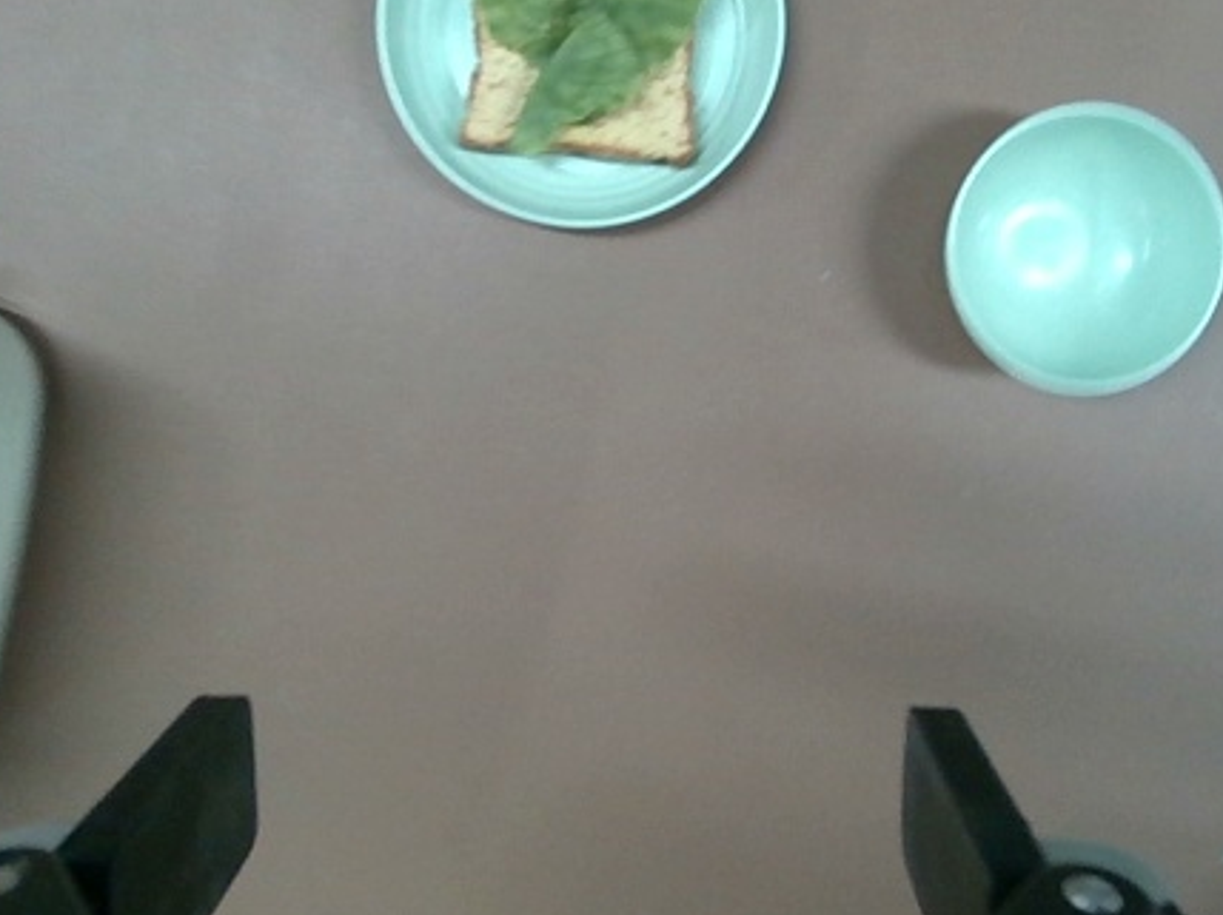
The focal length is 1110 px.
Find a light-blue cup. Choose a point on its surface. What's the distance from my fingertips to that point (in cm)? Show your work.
Where the fingertips would meet: pixel (581, 766), depth ≈ 16.4 cm
Light-blue cup: pixel (1087, 235), depth ≈ 56.6 cm
Ahead = object depth − fingertip depth = 56.6 − 16.4 = 40.2 cm
Right of the fingertips ≈ 23.5 cm
Down from the fingertips ≈ -12.0 cm
Straight-line distance = √(ahead² + right² + down²) = √(40.2² + 23.5² + (-12.0)²) = 48.1 cm
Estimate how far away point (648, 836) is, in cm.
58.6
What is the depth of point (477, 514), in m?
0.58
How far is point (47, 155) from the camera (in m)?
0.56
